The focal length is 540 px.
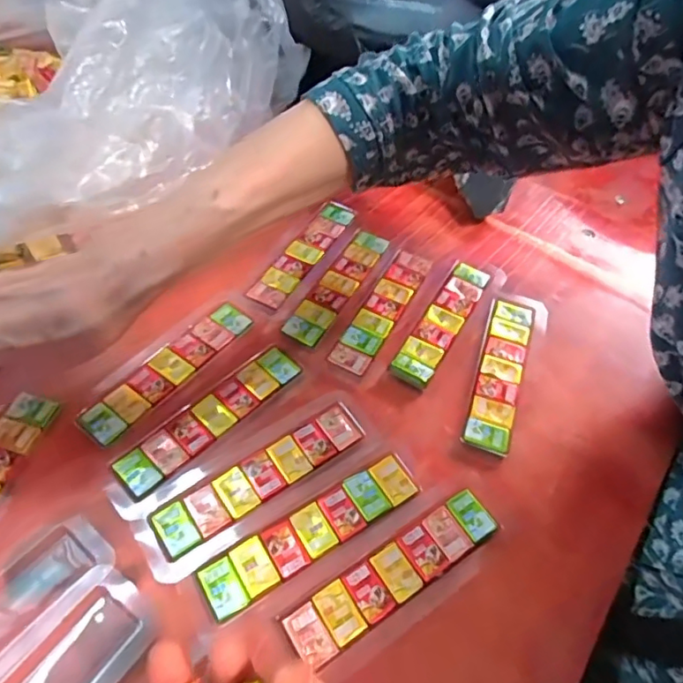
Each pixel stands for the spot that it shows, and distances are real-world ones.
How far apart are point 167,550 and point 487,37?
306mm

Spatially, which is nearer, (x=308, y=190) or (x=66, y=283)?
(x=66, y=283)

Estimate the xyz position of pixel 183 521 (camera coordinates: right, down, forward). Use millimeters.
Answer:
(-82, 93, 284)

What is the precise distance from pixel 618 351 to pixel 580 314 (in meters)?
0.038

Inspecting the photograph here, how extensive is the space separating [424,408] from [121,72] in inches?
10.90

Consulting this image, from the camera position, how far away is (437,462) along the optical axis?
0.320 meters

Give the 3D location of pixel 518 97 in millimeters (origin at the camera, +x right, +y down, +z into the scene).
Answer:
(90, -124, 272)

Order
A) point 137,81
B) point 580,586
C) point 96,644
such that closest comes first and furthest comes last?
1. point 96,644
2. point 580,586
3. point 137,81

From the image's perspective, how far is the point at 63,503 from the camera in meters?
0.286

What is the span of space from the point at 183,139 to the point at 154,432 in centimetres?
20.8

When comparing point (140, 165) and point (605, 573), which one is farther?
point (140, 165)

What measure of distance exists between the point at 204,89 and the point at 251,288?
0.515ft

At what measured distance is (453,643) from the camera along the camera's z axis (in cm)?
26.7

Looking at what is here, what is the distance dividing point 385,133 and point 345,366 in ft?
0.469

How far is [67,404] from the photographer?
321 mm

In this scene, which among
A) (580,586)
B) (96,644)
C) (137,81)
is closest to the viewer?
(96,644)

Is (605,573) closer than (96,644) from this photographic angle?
No

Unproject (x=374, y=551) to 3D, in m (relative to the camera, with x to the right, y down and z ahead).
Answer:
(0.017, 0.108, 0.280)

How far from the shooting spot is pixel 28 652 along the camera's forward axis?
0.817 ft

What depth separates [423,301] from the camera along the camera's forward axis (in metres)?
0.387

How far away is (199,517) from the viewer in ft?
0.936

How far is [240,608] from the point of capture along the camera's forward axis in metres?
0.261

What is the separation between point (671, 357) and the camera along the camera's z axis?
27.9 centimetres
